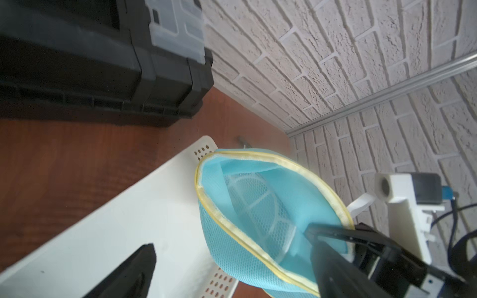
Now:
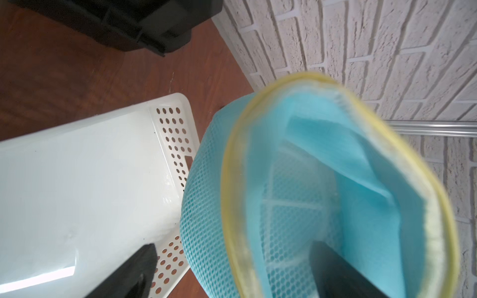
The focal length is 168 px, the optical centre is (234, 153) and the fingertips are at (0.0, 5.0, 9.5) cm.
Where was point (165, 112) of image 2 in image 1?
[199, 151]
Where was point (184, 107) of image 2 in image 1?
[210, 143]
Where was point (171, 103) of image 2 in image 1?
[202, 144]
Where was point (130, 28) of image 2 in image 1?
[174, 112]
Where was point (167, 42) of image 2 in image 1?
[192, 110]
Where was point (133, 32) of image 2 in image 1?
[175, 113]
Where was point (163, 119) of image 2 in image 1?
[199, 157]
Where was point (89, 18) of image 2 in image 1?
[157, 116]
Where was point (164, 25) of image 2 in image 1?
[190, 102]
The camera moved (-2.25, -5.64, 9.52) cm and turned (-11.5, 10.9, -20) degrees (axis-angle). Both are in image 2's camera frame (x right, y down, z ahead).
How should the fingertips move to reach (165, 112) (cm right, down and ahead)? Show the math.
Match in image 1: (199, 151)
Lens distortion: small, but non-square pixels can throw off triangulation
Estimated depth ≈ 26.7 cm
Right of the camera ≈ -11.1 cm
Down from the camera ≈ -6.2 cm
Offset = (right, down, depth) − fingertips = (-11.1, -6.2, 26.7) − (0.0, 5.0, 9.5) = (-11.1, -11.2, 17.2) cm
Would closing now pinch that exact spot? no
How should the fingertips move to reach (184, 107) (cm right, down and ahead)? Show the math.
Match in image 1: (210, 143)
Lens distortion: small, but non-square pixels can throw off triangulation
Estimated depth ≈ 23.7 cm
Right of the camera ≈ -7.1 cm
Down from the camera ≈ -6.1 cm
Offset = (right, down, depth) − fingertips = (-7.1, -6.1, 23.7) − (0.0, 5.0, 9.5) = (-7.1, -11.1, 14.2) cm
Would closing now pinch that exact spot? no
